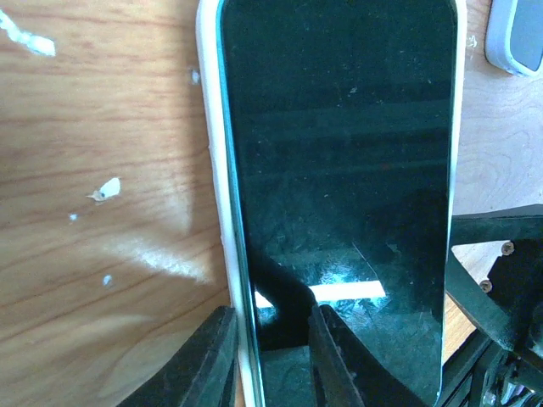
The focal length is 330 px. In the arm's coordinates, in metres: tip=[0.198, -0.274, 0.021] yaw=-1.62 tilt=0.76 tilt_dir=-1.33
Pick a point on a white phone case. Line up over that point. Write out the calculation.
White phone case: at (217, 170)
Spot straight below the gripper: (270, 324)
Offset right in the image: about -0.011 m
Offset up in the image: about 0.046 m
Image right, in the arm's axes = (cos(yaw), sin(yaw)) = (cos(-1.62), sin(-1.62)) = (-0.049, -0.999)
Image up, in the arm's axes = (-sin(yaw), cos(yaw)) = (0.999, -0.049)
Move = offset right * image right + offset up * image up = -0.011 * (-0.049, -0.999) + 0.046 * (0.999, -0.049) = (0.046, 0.009) m
Goal = tip + move = (0.198, -0.274) + (0.046, 0.009) = (0.244, -0.265) m
Distance to move = sqrt(0.046^2 + 0.009^2) = 0.047 m
Lined up before moving (within 0.02 m)? 0.047 >= 0.02, so no
